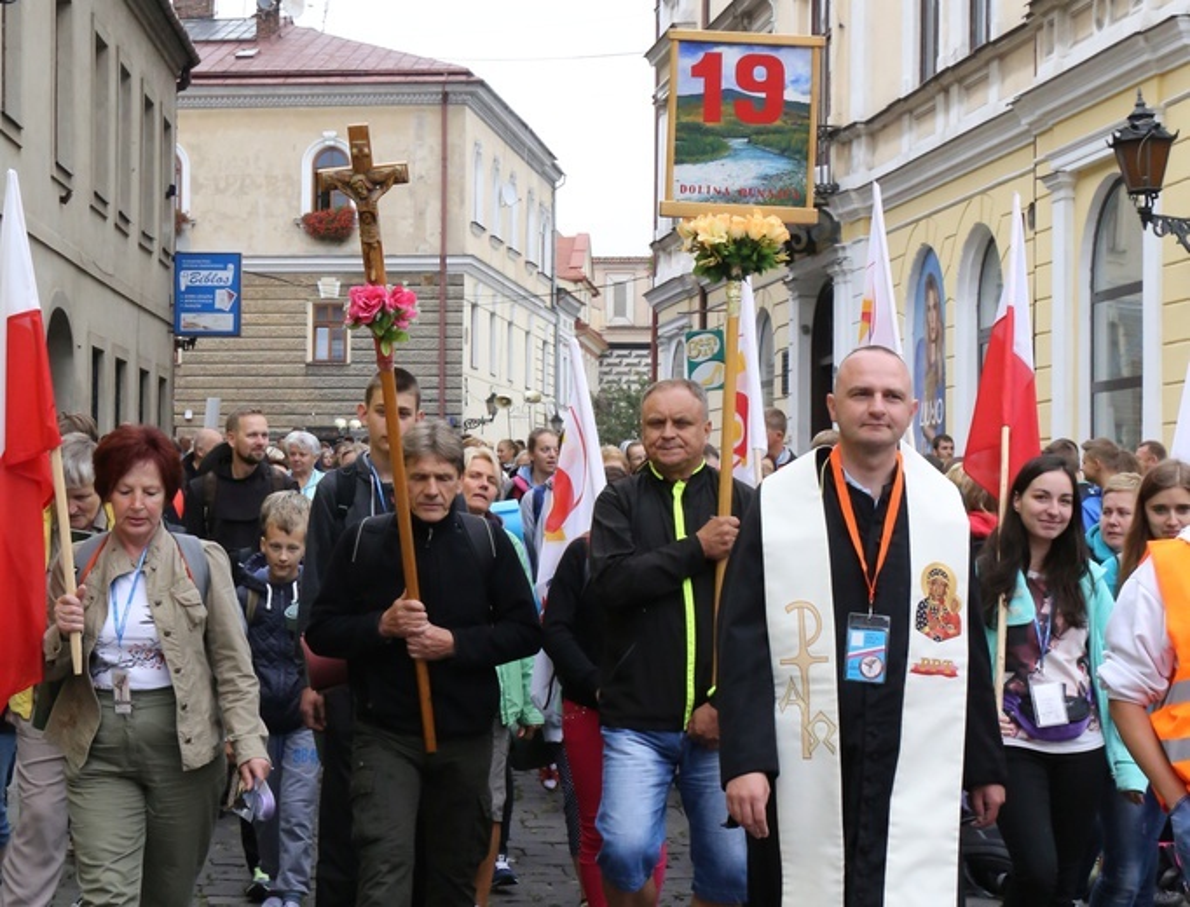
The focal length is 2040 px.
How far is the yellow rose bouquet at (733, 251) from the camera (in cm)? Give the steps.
Opposite edges: (683, 243), (789, 239)
Real span ~ 36.3 cm
Span in the image = sqrt((789 - 683)**2 + (243 - 239)**2) = 106 px
Distance = focal length * real span / span in the image = 2040 * 36.3 / 106 = 698.6 cm
